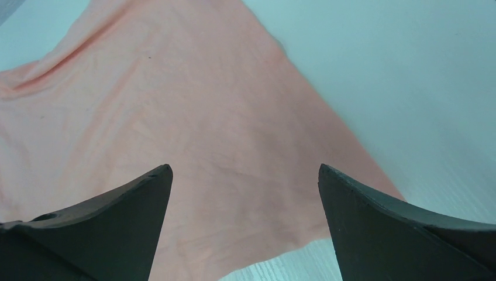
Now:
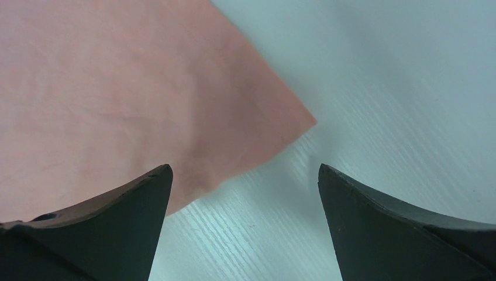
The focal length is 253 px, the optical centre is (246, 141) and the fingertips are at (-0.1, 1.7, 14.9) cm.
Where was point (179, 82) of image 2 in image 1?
[285, 152]
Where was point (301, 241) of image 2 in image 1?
out of view
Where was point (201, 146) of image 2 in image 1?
[298, 206]
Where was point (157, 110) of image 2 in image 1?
[265, 172]
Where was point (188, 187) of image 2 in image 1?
[281, 240]
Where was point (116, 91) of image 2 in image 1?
[235, 152]
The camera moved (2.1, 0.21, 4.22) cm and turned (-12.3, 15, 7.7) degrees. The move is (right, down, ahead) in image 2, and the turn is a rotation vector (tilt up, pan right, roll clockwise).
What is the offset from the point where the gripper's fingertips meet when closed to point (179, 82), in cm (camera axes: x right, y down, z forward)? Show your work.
Match in image 1: (285, 152)
Lens distortion: small
With the camera's turn undone = (285, 152) rotated by (12.3, -15, -7.7) degrees = (216, 96)
Shift in x = 216 - 179 = 37 px
Pixels from centre = 216 - 246 = -30 px
Depth = (focal length * move right - pixels from centre * move ahead) / shift = (253 * 2.1 - (-30) * 4.22) / 37 = (531.3 - (-126.6)) / 37 = 657.9 / 37 = 17.8 cm
Right of the camera = (x - centre x) * depth / focal length = (179 - 246) * 17.8 / 253 = -4.7 cm
Down from the camera = (y - centre y) * depth / focal length = (82 - 141) * 17.8 / 253 = -4.2 cm
From the fingertips = (right, down, depth) - fingertips = (-4.7, -4.2, 17.8) - (-0.1, 1.7, 14.9) = (-4.6, -5.9, 2.9) cm
Would closing now pinch that exact spot? no
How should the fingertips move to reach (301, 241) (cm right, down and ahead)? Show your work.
Match in image 1: out of view, so can't triangulate
Depth by eye ~ 17.4 cm
Right of the camera = (x - centre x) * depth / focal length = (301 - 246) * 17.4 / 253 = 3.8 cm
Down from the camera = (y - centre y) * depth / focal length = (241 - 141) * 17.4 / 253 = 6.9 cm
From the fingertips = (right, down, depth) - fingertips = (3.8, 6.9, 17.4) - (-0.1, 1.7, 14.9) = (3.9, 5.2, 2.5) cm
Would closing now pinch that exact spot? no
